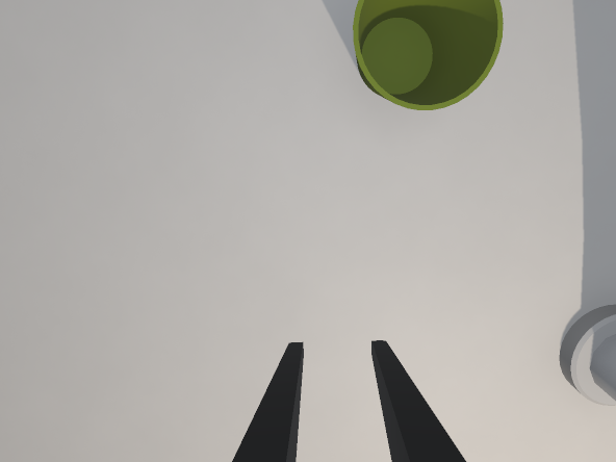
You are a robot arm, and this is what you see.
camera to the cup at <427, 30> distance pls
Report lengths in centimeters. 30.7 centimeters.
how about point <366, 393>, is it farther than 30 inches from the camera No.
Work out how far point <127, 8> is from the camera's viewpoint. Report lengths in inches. 12.2 inches.
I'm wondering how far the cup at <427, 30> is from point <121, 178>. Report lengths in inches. 10.0 inches.
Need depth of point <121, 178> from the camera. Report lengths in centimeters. 33.6 centimeters.
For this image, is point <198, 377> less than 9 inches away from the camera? No.
